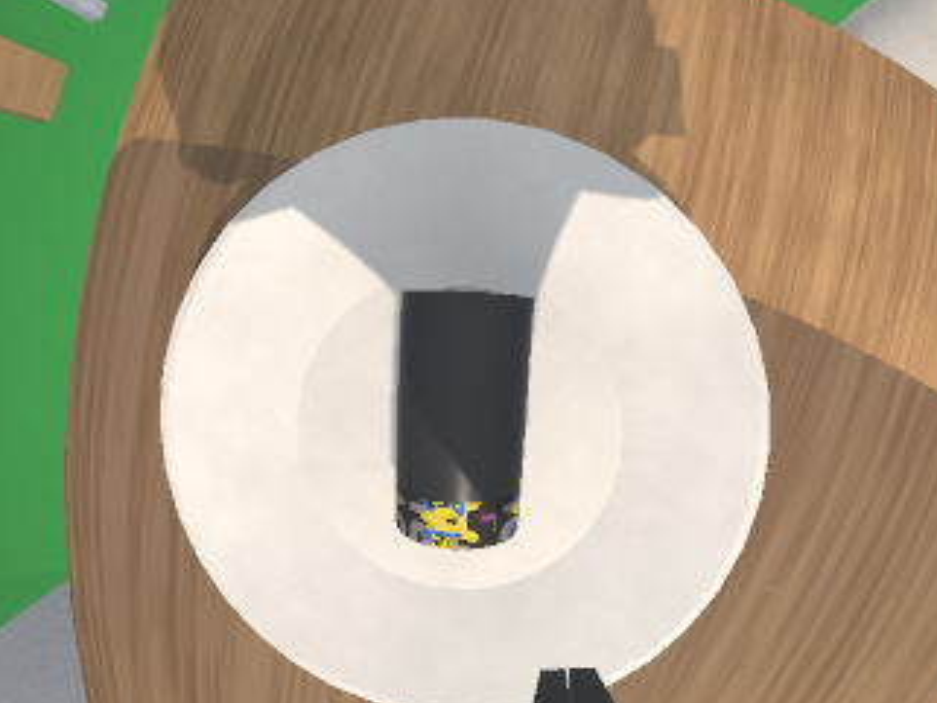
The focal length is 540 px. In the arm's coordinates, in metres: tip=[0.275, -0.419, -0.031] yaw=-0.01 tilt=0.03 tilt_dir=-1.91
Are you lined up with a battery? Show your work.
Battery: at (462, 415)
Spot straight below the gripper: (550, 546)
Error right in the picture ≈ -0.021 m
Error up in the picture ≈ 0.047 m
Picture right, in the arm's axes = (cos(yaw), sin(yaw)) = (cos(-0.01), sin(-0.01)) = (1.000, -0.010)
Picture up, in the arm's axes = (-sin(yaw), cos(yaw)) = (0.010, 1.000)
Move = error right × picture right + error up × picture up = -0.021 × (1.000, -0.010) + 0.047 × (0.010, 1.000) = (-0.021, 0.047) m
Goal = tip + move = (0.275, -0.419) + (-0.021, 0.047) = (0.254, -0.372) m
Distance to move = √((-0.021)² + 0.047²) = 0.051 m
Lined up (within 0.02 m)? 0.051 ≥ 0.02, so no
